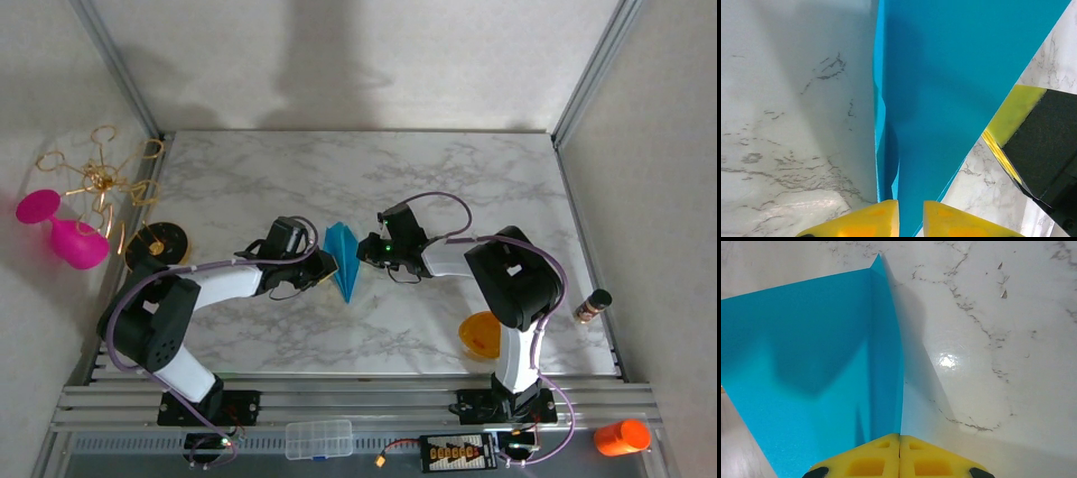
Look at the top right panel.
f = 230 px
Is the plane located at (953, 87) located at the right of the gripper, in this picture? yes
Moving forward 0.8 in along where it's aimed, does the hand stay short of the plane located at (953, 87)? yes
